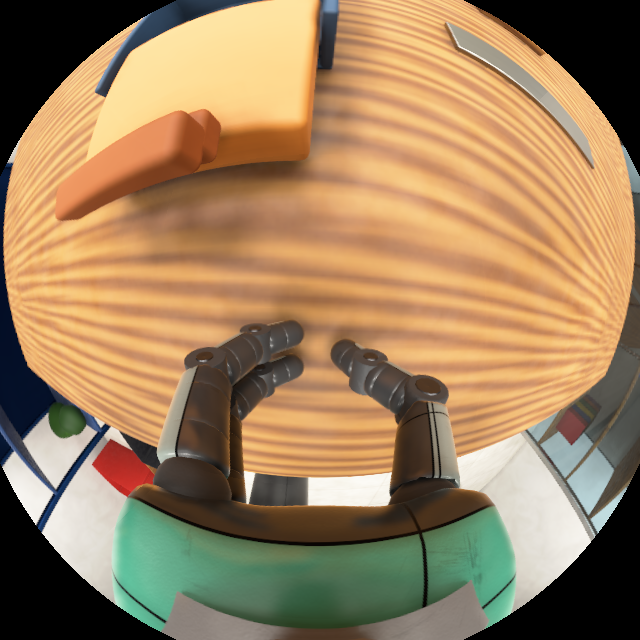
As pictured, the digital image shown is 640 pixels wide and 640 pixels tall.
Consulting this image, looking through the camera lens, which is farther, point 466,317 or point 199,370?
point 466,317

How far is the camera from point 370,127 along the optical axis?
0.282 feet

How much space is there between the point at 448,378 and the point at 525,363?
0.389 ft

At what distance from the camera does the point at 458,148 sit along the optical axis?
8.7 cm

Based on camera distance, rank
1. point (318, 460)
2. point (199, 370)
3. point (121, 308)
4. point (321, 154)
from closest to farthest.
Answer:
1. point (199, 370)
2. point (321, 154)
3. point (121, 308)
4. point (318, 460)

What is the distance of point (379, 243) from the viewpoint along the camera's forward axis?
112mm

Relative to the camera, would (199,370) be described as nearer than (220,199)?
Yes

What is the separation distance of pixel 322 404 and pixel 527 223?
229 mm

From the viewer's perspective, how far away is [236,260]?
114 millimetres

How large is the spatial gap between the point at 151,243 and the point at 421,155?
185 millimetres

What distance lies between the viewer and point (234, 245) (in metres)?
0.11

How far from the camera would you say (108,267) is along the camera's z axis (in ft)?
0.35

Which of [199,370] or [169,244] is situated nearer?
[199,370]

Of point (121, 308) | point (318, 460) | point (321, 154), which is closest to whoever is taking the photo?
point (321, 154)

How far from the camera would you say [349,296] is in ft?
0.40

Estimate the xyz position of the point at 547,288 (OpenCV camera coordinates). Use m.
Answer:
(0.226, -0.031, 0.120)

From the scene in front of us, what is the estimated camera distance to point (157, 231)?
0.10 meters

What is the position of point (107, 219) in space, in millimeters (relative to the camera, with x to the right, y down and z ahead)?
(-173, -82, 94)

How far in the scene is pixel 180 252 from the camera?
0.361ft

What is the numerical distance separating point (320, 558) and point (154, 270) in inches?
6.49

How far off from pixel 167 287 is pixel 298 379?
0.369 feet

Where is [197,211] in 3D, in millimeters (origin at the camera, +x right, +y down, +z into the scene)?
(-75, -66, 102)

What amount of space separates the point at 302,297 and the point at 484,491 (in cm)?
475.7
